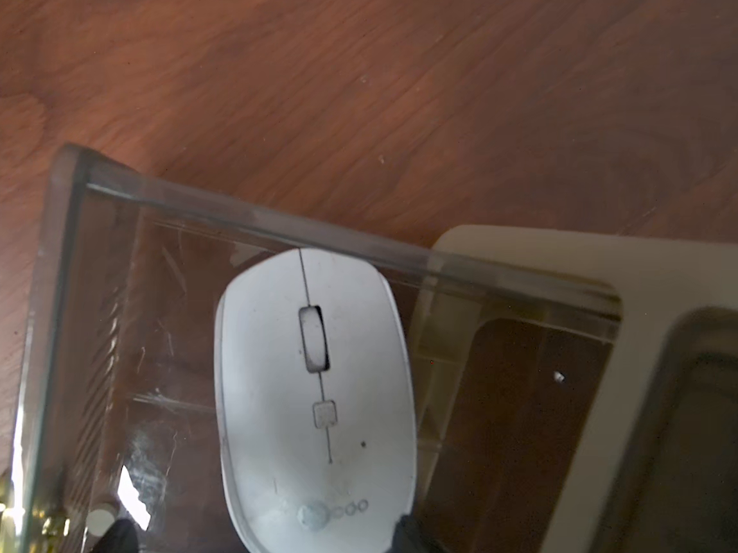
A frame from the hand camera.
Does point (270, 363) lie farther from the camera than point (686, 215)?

No

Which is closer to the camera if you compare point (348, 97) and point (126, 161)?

Point (126, 161)

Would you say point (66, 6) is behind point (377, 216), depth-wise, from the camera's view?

No

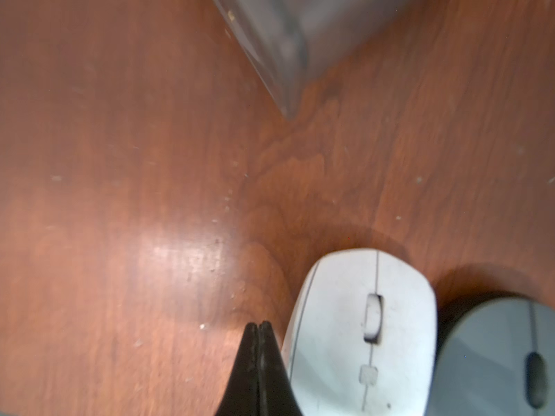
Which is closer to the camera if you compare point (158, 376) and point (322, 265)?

Point (322, 265)

